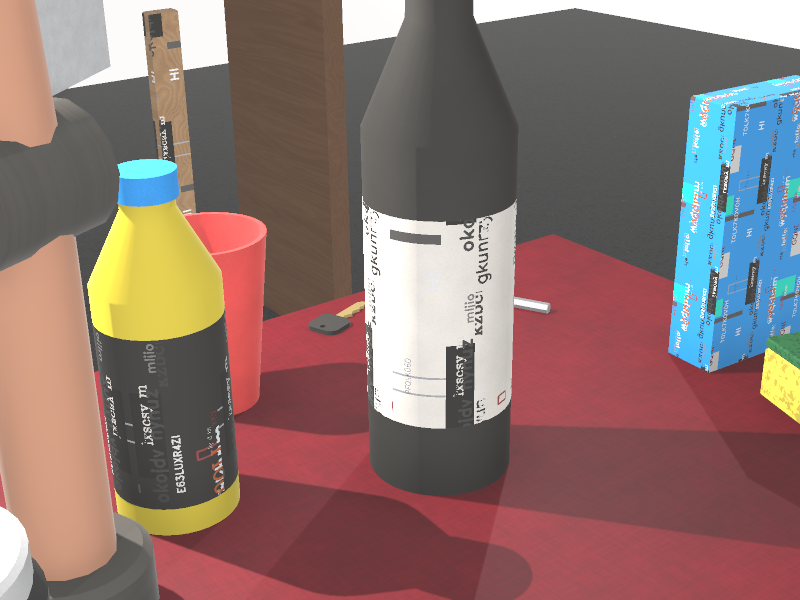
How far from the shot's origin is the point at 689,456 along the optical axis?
0.63m

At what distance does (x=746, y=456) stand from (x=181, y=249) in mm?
323

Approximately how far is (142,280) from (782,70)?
16.904 ft

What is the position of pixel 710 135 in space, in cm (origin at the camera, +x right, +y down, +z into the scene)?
(18.0, -9.5, 67.0)

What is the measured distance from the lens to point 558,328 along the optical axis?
2.559ft

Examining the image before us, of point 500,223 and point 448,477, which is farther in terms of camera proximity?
point 448,477

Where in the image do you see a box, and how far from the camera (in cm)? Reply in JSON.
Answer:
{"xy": [738, 225], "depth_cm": 68.4}

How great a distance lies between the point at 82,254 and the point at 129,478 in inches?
110.66

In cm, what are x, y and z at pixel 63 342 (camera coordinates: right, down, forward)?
(-12.9, 1.6, 44.5)

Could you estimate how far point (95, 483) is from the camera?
18.72 inches

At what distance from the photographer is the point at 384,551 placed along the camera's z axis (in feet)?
1.82

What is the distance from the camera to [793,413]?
2.164ft

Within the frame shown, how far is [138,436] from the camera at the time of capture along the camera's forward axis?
0.55 metres

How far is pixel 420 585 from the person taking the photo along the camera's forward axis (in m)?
0.53

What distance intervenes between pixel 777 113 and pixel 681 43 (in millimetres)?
5396

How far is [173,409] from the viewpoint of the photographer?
0.54 meters

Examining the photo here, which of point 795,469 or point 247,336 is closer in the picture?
point 795,469

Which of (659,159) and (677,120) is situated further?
(677,120)
